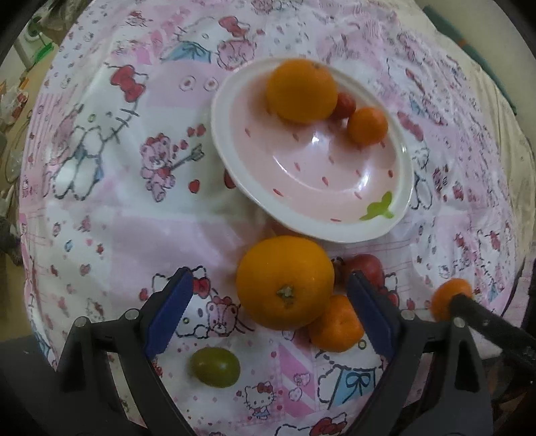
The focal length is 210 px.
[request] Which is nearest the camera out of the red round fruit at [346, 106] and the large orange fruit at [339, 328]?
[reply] the large orange fruit
